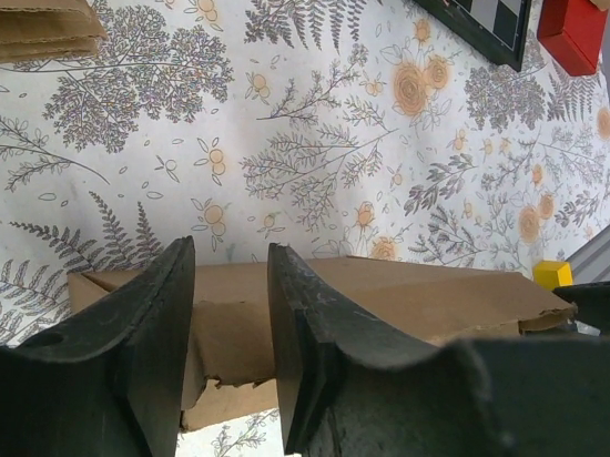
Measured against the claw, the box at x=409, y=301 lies right.
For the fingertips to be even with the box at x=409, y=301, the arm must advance 1.7 cm.
